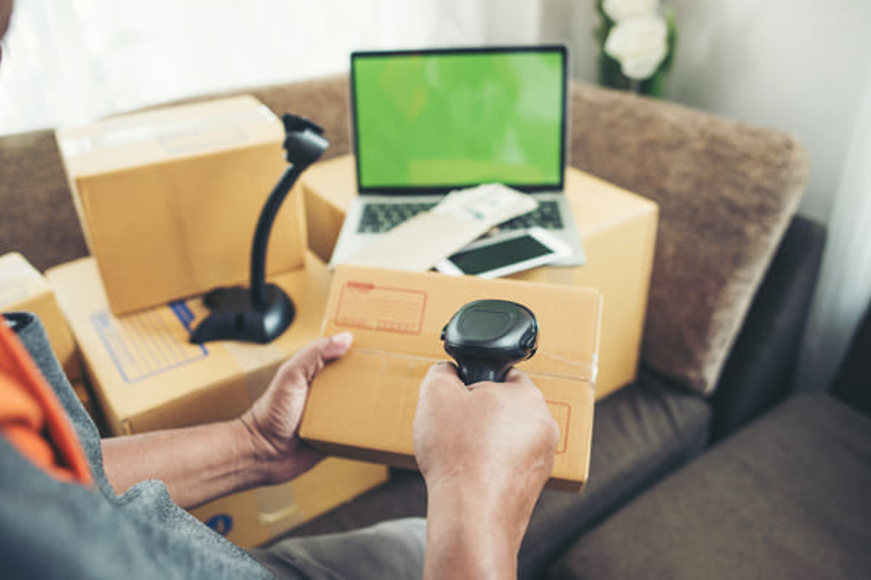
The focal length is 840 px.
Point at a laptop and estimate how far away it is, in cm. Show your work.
Pixel: (458, 135)
Opposite edges: (356, 150), (565, 121)
Size in pixels = √((565 − 356)² + (150 − 121)²) = 211 px
Physical size ≈ 29.2 cm
Distance = focal length × physical size ÷ size in pixels = 840 × 29.2 ÷ 211 = 116.2 cm
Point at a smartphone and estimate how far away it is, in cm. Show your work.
Pixel: (505, 254)
Opposite edges: (436, 267), (566, 245)
Size in pixels = √((566 − 436)² + (267 − 245)²) = 132 px
Physical size ≈ 16.1 cm
Distance = focal length × physical size ÷ size in pixels = 840 × 16.1 ÷ 132 = 102.5 cm
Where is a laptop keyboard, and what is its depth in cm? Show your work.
Pixel: (408, 210)
Opposite edges: (362, 216), (561, 216)
Size in pixels = 561 − 362 = 199 px
Physical size ≈ 26.6 cm
Distance = focal length × physical size ÷ size in pixels = 840 × 26.6 ÷ 199 = 112.3 cm
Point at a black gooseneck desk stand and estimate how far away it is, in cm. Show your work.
Pixel: (263, 297)
Opposite edges: (234, 338), (309, 121)
Size in pixels = √((309 − 234)² + (338 − 121)²) = 230 px
Physical size ≈ 27.7 cm
Distance = focal length × physical size ÷ size in pixels = 840 × 27.7 ÷ 230 = 101.2 cm
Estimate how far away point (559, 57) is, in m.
1.126
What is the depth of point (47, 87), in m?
1.307
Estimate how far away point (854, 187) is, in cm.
121.8
